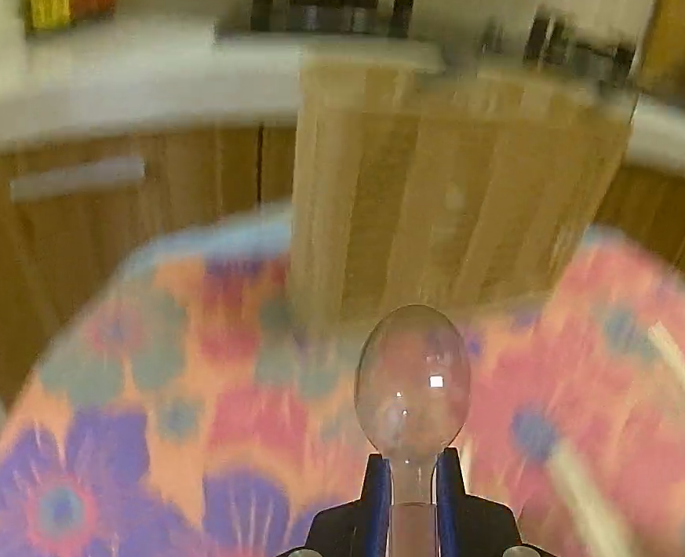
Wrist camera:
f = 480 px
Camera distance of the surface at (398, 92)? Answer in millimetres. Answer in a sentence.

The surface at (398, 92) appears at a camera distance of 188 mm.

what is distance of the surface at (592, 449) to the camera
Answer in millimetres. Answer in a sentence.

As far as I can tell, the surface at (592, 449) is 225 mm from the camera.

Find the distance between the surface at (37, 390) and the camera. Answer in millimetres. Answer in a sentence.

The range from the camera to the surface at (37, 390) is 223 mm.

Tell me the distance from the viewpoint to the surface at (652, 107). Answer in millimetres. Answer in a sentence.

The camera is separated from the surface at (652, 107) by 491 mm.

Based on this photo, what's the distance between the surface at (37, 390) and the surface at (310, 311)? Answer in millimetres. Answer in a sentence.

The surface at (37, 390) and the surface at (310, 311) are 163 mm apart.

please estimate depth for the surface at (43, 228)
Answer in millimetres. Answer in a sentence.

Relative to the camera, the surface at (43, 228) sits at a depth of 419 mm.

